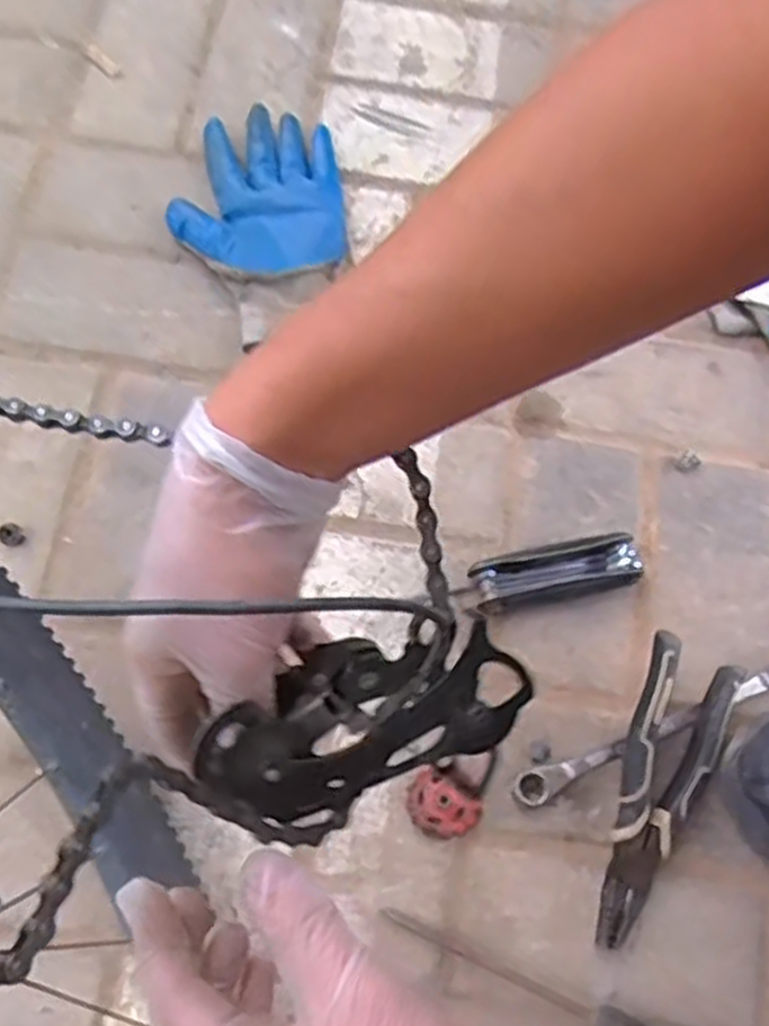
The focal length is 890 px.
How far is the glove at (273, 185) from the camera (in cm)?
68.1
